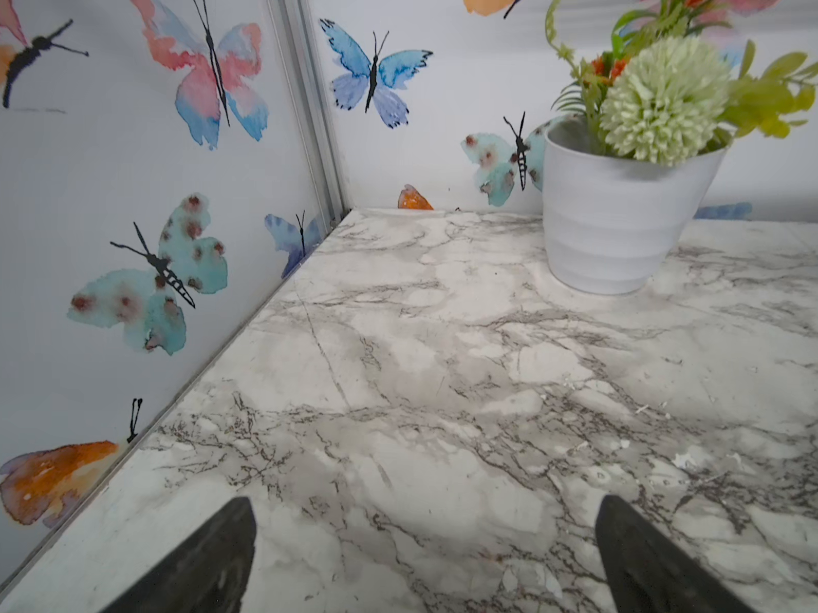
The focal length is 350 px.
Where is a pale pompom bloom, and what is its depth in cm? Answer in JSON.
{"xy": [667, 101], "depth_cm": 19.2}
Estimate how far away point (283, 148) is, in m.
0.441
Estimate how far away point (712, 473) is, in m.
0.192
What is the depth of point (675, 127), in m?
0.193
